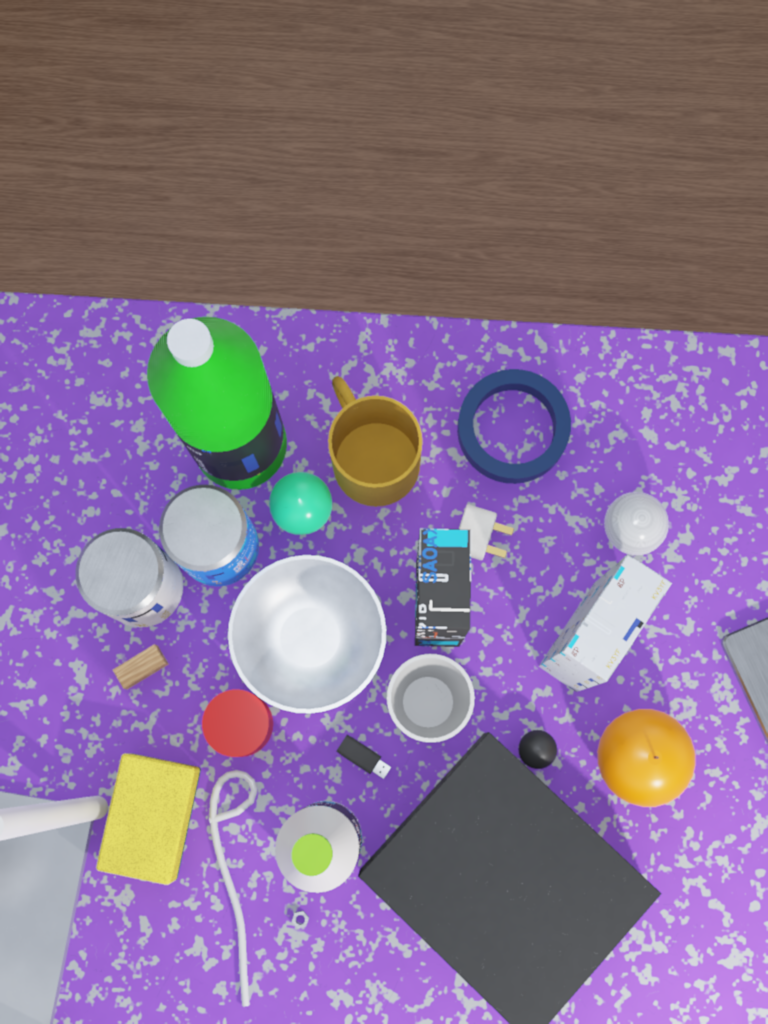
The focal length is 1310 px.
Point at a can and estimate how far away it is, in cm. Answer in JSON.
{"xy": [128, 578], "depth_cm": 108.5}
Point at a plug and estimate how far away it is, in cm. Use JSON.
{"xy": [362, 756], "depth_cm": 115.7}
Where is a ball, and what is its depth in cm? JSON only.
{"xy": [636, 523], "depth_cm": 114.5}
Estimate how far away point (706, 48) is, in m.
2.195
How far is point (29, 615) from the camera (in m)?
1.190
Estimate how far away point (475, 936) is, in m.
1.072
